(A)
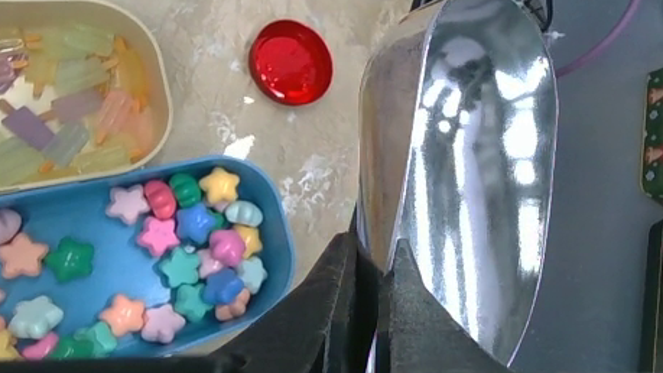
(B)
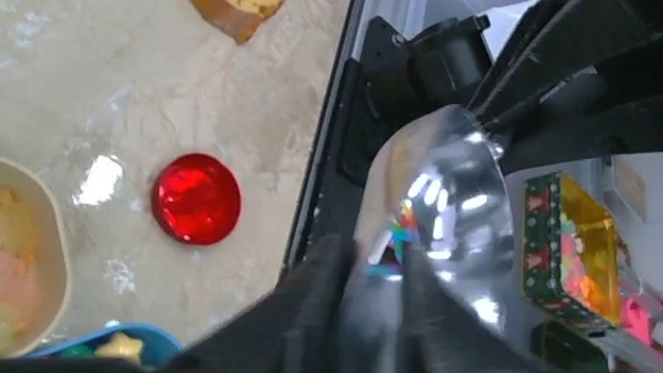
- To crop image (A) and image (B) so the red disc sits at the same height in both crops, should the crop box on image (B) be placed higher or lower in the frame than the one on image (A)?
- lower
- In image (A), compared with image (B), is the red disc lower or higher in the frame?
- higher
